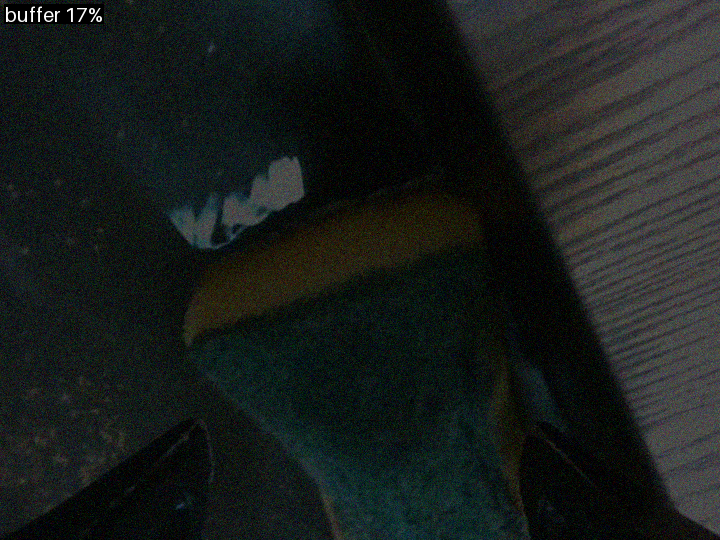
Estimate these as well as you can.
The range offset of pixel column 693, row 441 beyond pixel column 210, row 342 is 4 cm.
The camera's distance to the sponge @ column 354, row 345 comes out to 8 cm.
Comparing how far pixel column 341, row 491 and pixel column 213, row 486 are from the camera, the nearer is pixel column 341, row 491.
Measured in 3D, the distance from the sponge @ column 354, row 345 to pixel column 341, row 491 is 3 cm.
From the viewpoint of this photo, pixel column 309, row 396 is 9 cm away.
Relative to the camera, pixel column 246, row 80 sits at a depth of 9 cm.
